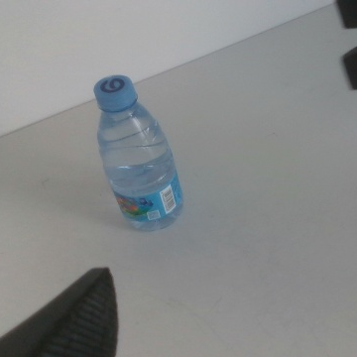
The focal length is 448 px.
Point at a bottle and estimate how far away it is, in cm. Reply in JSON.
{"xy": [140, 158], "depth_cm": 40.1}
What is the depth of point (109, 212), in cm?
49.4
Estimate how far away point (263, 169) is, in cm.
52.0
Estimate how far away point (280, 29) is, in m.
0.734
